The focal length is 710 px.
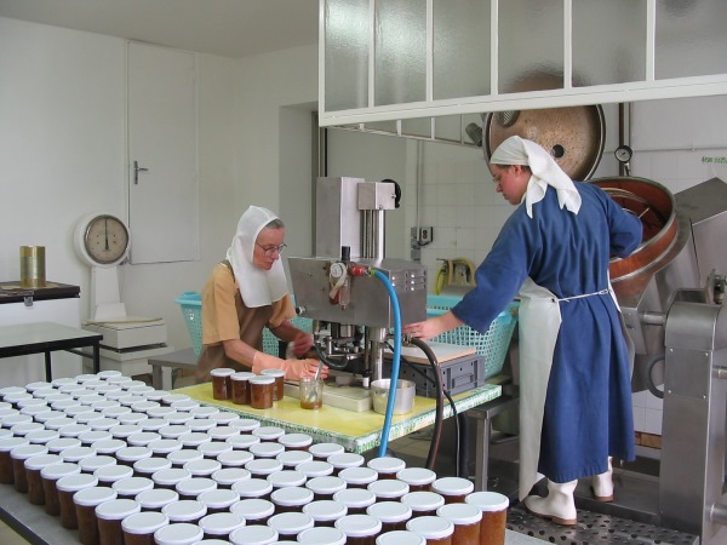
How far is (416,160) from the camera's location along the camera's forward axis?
5.00 meters

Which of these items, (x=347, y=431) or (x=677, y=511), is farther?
(x=677, y=511)

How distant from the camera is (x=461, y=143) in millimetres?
4051

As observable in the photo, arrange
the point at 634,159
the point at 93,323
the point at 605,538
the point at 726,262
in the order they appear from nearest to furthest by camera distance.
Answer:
the point at 605,538, the point at 726,262, the point at 634,159, the point at 93,323

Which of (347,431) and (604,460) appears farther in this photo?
(604,460)

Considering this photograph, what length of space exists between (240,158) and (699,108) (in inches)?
160

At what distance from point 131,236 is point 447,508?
4.98 meters

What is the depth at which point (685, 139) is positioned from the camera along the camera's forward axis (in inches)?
148

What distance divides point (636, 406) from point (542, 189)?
2.06 metres

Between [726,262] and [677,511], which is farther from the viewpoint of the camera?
[726,262]

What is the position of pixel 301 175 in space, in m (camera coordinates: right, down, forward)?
(-0.56, -0.88, 6.38)

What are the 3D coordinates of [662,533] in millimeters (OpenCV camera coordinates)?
(1034, 904, 2451)

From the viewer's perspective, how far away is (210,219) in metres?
6.38

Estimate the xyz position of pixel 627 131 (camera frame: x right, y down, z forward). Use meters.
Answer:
(1.46, -0.78, 3.91)

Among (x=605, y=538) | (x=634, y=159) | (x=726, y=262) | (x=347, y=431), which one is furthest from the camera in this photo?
(x=634, y=159)

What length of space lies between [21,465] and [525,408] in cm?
170

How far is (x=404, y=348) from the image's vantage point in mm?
2174

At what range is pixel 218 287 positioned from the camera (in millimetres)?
2479

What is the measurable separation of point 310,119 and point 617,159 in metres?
3.28

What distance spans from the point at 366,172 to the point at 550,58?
3.58 meters

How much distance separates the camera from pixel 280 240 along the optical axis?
2617 millimetres

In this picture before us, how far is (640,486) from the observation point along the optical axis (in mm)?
2863

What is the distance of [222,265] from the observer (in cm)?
257
